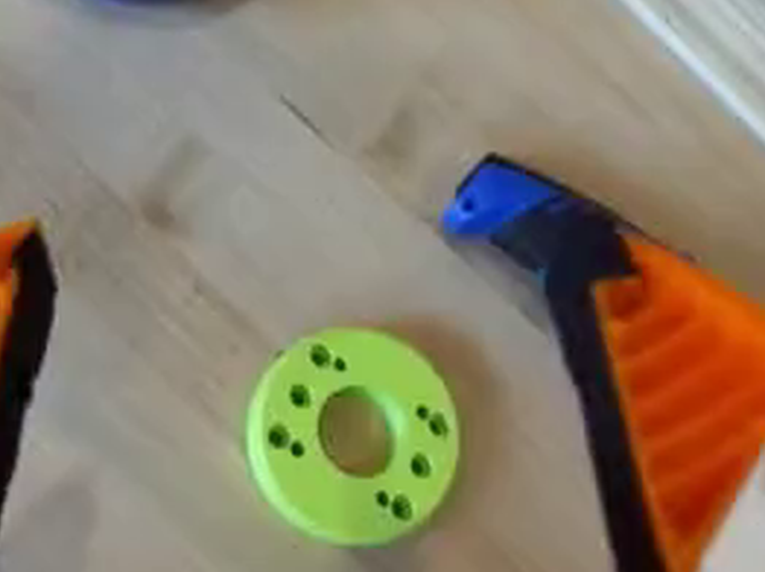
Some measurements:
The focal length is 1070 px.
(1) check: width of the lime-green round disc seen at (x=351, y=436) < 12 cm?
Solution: Yes
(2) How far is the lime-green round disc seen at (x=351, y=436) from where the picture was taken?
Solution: 44.7 cm
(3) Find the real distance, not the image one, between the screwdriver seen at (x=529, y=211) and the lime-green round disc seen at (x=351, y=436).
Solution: 12.7 cm
